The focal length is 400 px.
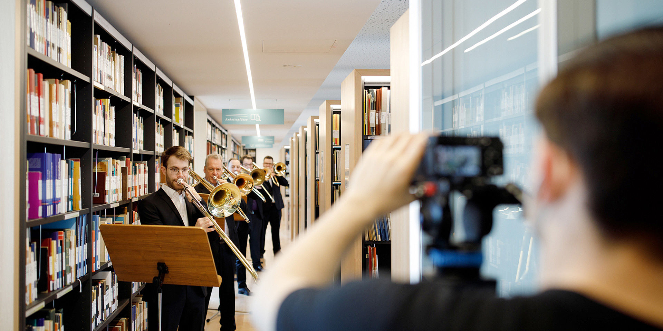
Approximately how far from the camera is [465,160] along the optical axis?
49 cm

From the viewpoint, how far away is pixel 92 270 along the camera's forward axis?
107 inches

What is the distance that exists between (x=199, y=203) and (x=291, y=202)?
5.71 meters

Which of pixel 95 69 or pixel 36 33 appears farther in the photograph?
pixel 95 69

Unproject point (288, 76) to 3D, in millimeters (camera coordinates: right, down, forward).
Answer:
(-543, -1141, 5098)

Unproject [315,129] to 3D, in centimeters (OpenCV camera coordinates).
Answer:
(-24, -54, 594)

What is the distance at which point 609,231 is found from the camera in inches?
15.1

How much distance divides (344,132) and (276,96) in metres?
3.34

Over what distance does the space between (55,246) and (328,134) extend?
2.92 m

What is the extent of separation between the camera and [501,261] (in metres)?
1.20

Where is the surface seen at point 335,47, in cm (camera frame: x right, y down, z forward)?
(3, -113, 384)

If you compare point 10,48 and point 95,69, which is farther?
point 95,69

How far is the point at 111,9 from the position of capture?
284 centimetres

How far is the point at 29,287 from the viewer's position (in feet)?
6.52

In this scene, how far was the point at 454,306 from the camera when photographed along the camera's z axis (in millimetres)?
394

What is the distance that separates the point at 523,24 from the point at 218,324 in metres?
3.83

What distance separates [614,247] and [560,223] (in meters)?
0.05

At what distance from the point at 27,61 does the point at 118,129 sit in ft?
4.81

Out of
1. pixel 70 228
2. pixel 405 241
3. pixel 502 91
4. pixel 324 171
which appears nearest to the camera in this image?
pixel 502 91

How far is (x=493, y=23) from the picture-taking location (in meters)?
1.24

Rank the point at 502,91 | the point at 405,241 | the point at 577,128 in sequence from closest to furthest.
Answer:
the point at 577,128 → the point at 502,91 → the point at 405,241

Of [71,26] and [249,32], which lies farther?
[249,32]

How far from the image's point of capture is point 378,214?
0.48 m
